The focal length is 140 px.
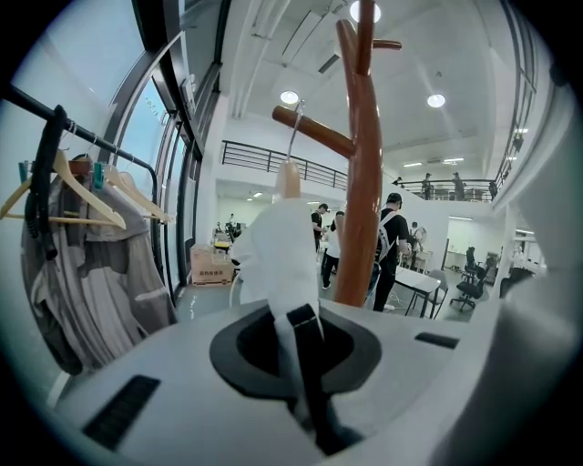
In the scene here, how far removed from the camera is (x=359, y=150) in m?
0.10

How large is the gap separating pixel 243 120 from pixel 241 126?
234 mm

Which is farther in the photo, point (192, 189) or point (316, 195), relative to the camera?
point (316, 195)

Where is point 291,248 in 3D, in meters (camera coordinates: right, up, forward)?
(0.001, -0.011, 0.084)

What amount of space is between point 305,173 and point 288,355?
5472 millimetres

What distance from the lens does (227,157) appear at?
3805 mm

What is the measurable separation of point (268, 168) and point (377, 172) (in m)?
4.86

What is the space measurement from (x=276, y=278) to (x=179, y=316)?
2.14 metres

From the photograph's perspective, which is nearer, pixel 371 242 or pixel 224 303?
pixel 371 242

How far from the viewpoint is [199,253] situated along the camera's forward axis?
6.967 feet

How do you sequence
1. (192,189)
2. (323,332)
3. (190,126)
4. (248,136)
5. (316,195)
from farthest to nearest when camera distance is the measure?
1. (316,195)
2. (248,136)
3. (192,189)
4. (190,126)
5. (323,332)

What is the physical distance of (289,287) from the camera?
0.08 m

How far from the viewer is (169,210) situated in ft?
4.65

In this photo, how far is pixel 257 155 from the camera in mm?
4236

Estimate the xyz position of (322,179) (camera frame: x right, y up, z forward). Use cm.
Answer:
(130.2, 211.3, 539.8)

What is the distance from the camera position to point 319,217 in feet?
11.44

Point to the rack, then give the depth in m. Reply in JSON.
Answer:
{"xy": [362, 181], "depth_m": 0.104}

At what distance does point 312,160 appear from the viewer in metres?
5.12

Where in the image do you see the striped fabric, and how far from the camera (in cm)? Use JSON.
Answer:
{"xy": [300, 337], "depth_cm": 6.8}
